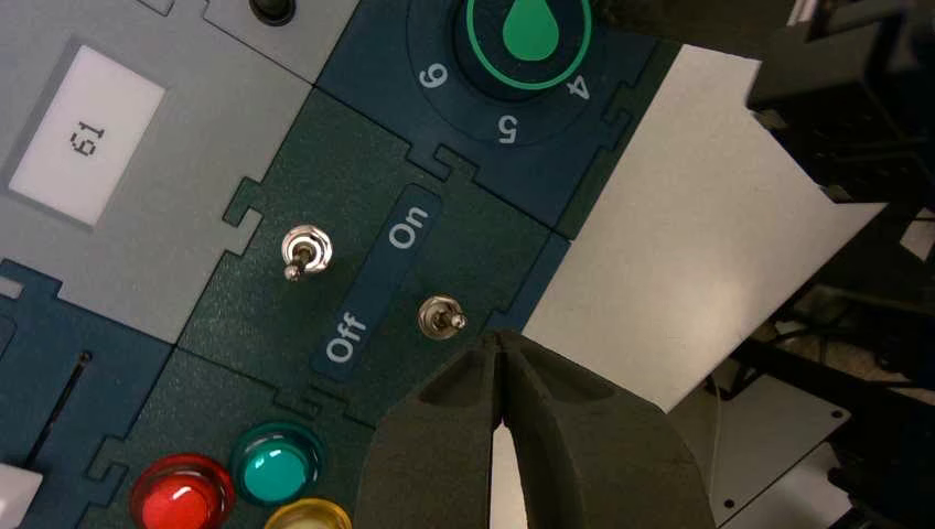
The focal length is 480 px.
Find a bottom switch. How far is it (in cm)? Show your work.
Pixel: (442, 320)
Opposite edges: (419, 328), (460, 307)
Size in pixels = sqrt((460 - 419)^2 + (328 - 307)^2) = 46 px
Real size ≈ 1.7 cm
Distance = focal length * real size / size in pixels = 480 * 1.7 / 46 = 17.7 cm
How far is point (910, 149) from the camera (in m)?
0.07
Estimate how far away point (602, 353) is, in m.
0.30
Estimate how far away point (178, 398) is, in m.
0.16
